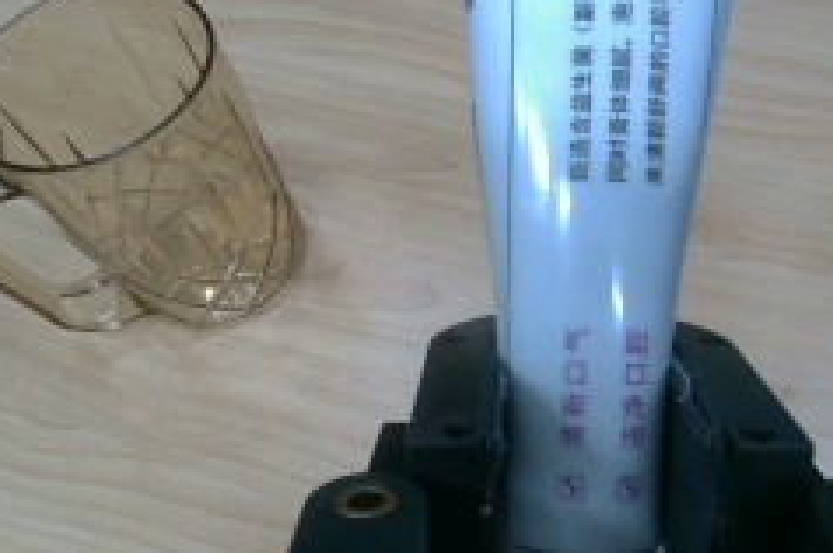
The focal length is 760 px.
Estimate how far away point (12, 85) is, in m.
0.242
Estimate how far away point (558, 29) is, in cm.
7.9
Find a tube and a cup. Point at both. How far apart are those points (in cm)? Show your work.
Tube: pixel (600, 124), depth ≈ 8.1 cm
Cup: pixel (134, 159), depth ≈ 21.2 cm
Difference across the image ≈ 11.7 cm
Depth difference = 21.2 - 8.1 = 13.1 cm
Straight-line distance = sqrt(difference across the image^2 + depth difference^2) = sqrt(11.7^2 + 13.1^2) = 17.6 cm
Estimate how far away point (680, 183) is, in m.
0.084
